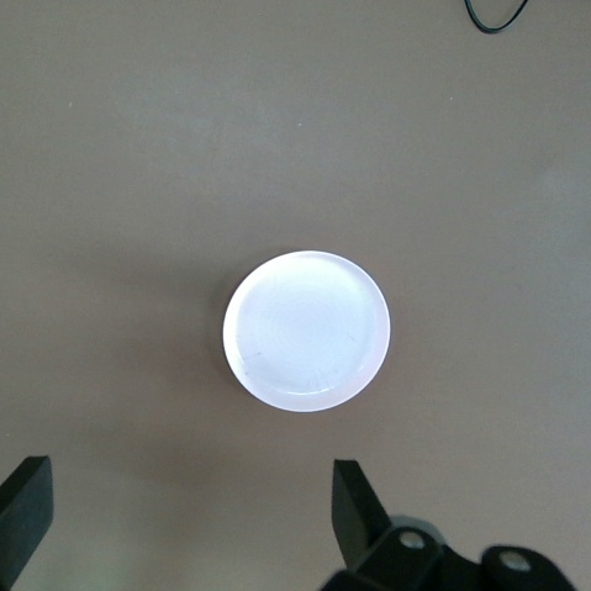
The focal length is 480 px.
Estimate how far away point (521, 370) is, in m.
0.557
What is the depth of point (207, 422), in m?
0.572
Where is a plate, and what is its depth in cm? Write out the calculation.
Location: (306, 322)
Edges: (223, 331), (389, 331)
Apparent span = 389 - 223 = 166 px
Actual span ≈ 18.3 cm
Distance from the camera = focal length · actual span / apparent span = 480 · 18.3 / 166 = 52.9 cm
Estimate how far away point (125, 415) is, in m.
0.570
